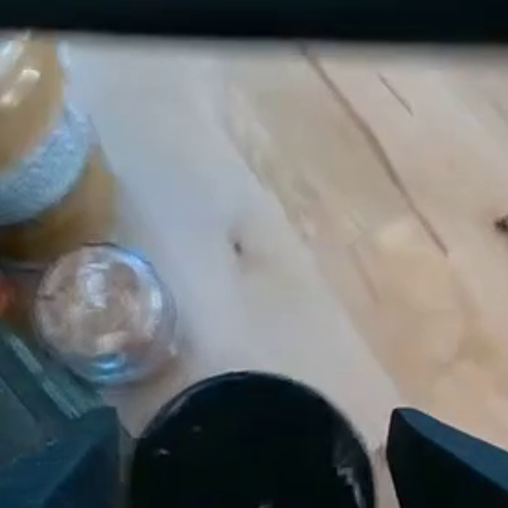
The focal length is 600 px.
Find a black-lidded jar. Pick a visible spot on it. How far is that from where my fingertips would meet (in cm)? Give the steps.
Where the fingertips would meet: pixel (257, 432), depth ≈ 10.9 cm
Black-lidded jar: pixel (249, 494), depth ≈ 10.4 cm
Ahead = object depth − fingertip depth = 10.4 − 10.9 = -0.5 cm
Right of the fingertips ≈ -0.2 cm
Down from the fingertips ≈ 1.0 cm
Distance = √(ahead² + right² + down²) = √((-0.5)² + (-0.2)² + 1.0²) = 1.1 cm
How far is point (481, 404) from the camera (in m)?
0.215
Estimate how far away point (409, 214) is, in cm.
22.9
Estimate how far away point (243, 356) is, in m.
0.221
